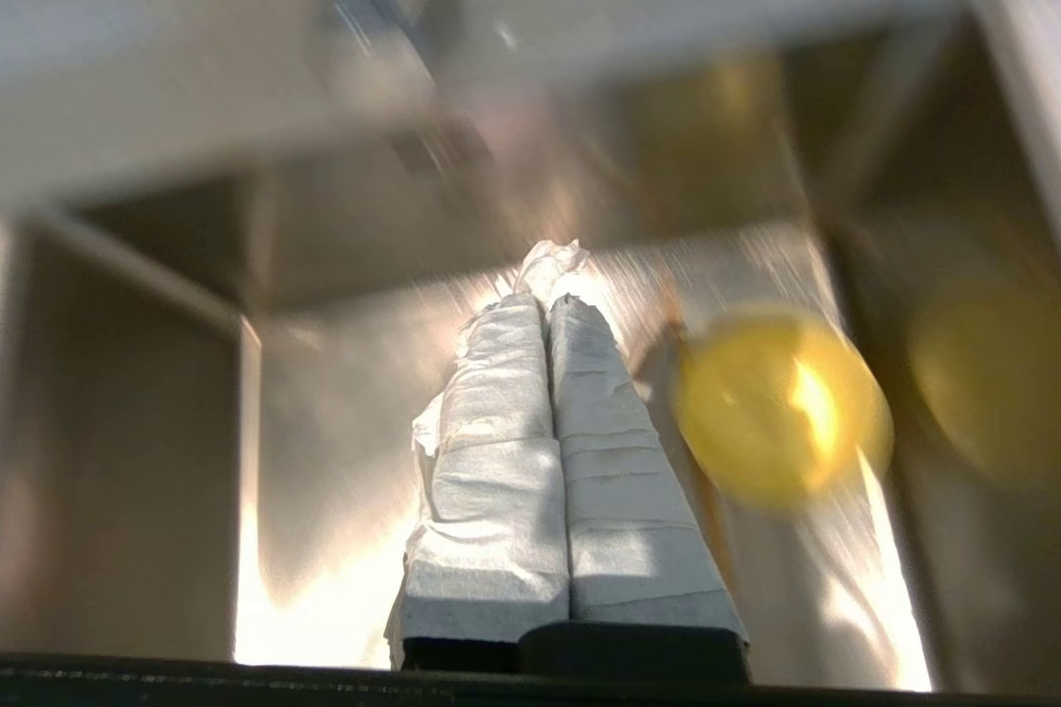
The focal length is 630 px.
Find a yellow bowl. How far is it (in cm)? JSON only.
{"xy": [778, 401], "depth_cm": 42.8}
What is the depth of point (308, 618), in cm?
47.6
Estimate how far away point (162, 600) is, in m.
0.426
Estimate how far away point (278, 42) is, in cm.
35.4
